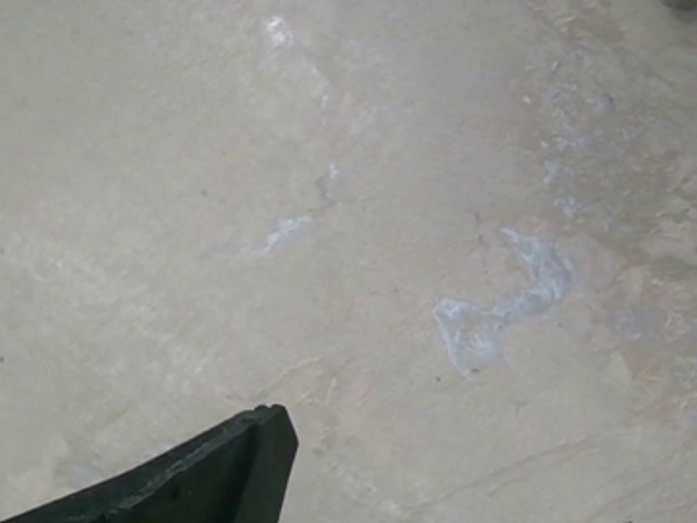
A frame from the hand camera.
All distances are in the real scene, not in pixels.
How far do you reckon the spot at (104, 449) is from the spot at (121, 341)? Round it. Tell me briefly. Estimated: 0.04 metres.
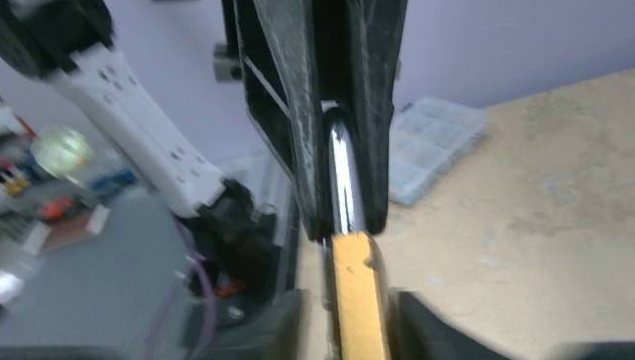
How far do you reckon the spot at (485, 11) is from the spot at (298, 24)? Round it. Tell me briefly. Estimated: 0.64 metres.
